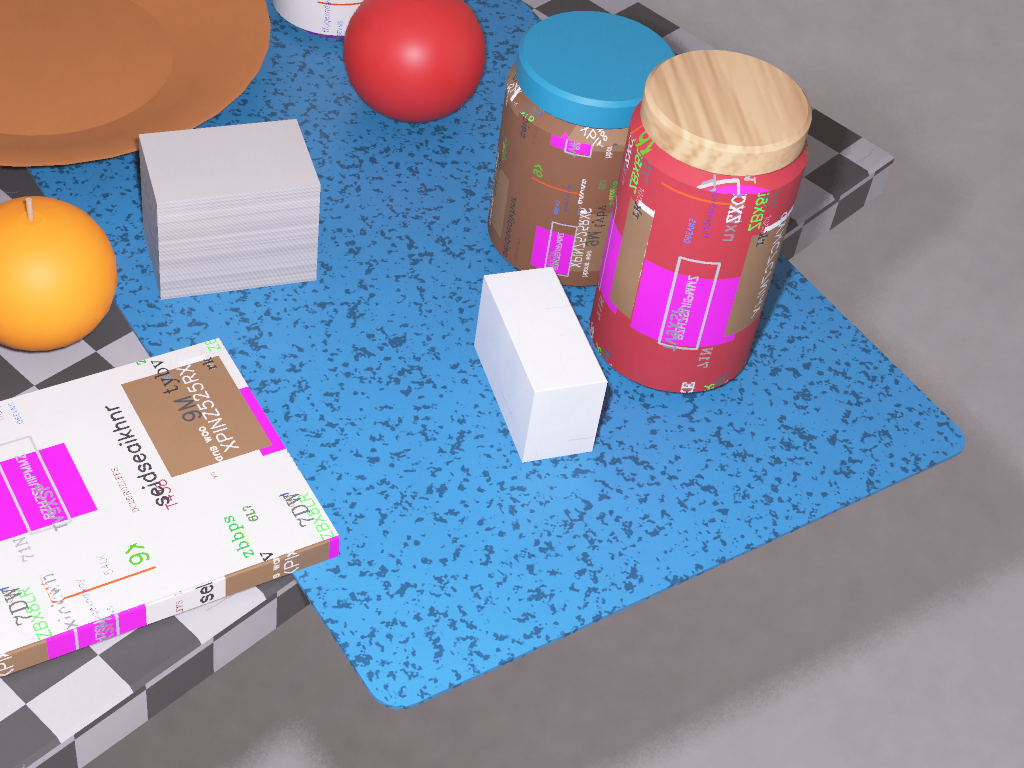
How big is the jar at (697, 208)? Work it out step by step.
Physical size ≈ 14.9 cm
Endpoints: (645, 385), (744, 54)
Apparent size = √((744 − 645)² + (385 − 54)²) = 345 px
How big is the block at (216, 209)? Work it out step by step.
Physical size ≈ 8.1 cm
Endpoints: (143, 217), (319, 200)
Apparent size = √((319 − 143)² + (217 − 200)²) = 177 px
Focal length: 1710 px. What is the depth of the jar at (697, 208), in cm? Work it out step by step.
Distance from the camera = focal length × physical size / apparent size = 1710 × 14.9 / 345 = 73.9 cm
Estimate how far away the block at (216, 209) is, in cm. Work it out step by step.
Distance from the camera = focal length × physical size / apparent size = 1710 × 8.1 / 177 = 78.3 cm
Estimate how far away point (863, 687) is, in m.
1.617
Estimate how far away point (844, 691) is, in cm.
161.1
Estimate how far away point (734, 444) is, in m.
0.745
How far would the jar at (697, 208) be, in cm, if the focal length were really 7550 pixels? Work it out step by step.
Distance from the camera = focal length × physical size / apparent size = 7550 × 14.9 / 345 = 326.1 cm
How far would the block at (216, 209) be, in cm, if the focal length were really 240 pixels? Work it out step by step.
Distance from the camera = focal length × physical size / apparent size = 240 × 8.1 / 177 = 11.0 cm
